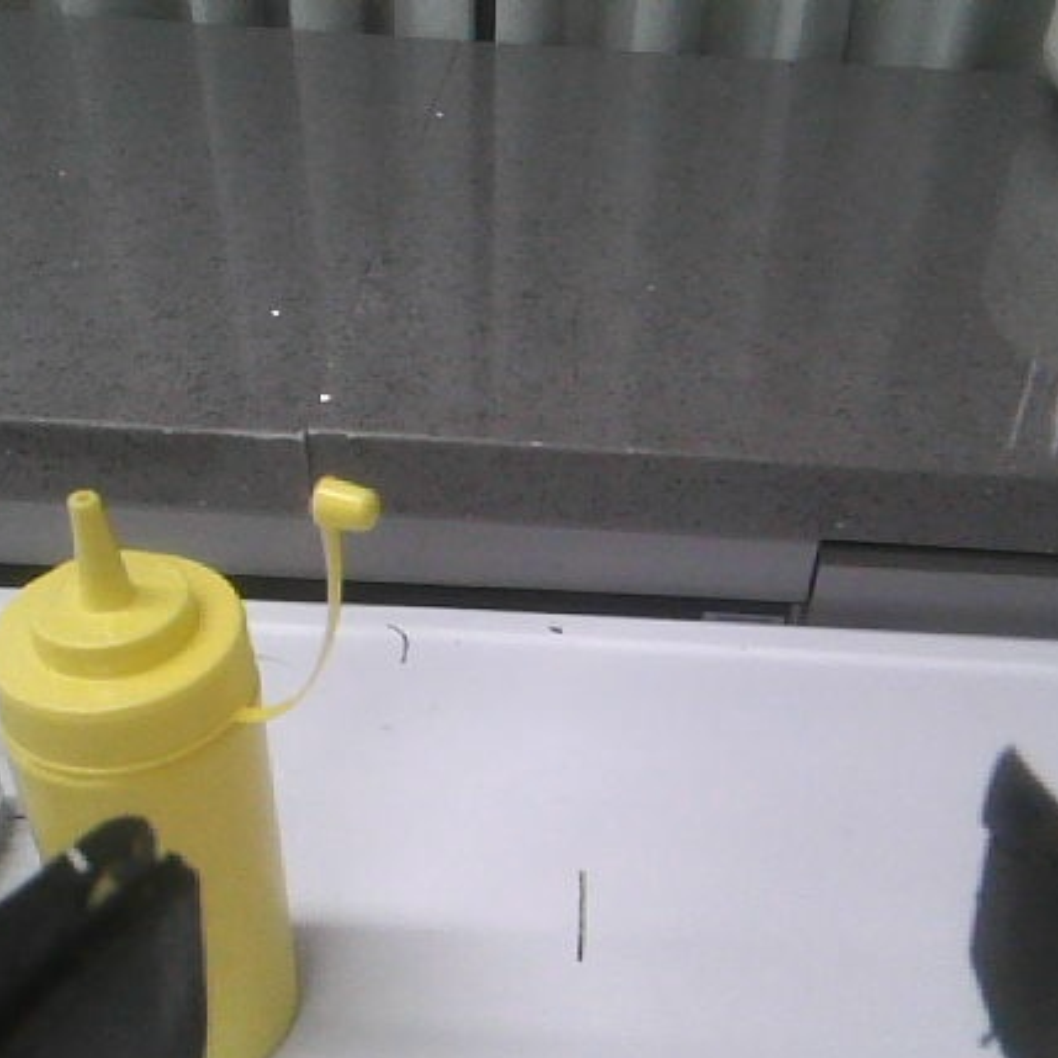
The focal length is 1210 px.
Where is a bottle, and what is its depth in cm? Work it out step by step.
Pixel: (122, 659)
Edge pixels: (42, 853), (265, 722)
Size in the image = √((265 - 42)² + (853 - 722)²) = 259 px
Actual size ≈ 6.2 cm
Distance from the camera = focal length · actual size / size in the image = 1210 · 6.2 / 259 = 29.0 cm
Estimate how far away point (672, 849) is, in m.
0.453
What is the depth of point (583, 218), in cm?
70.4
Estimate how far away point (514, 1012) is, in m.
0.397
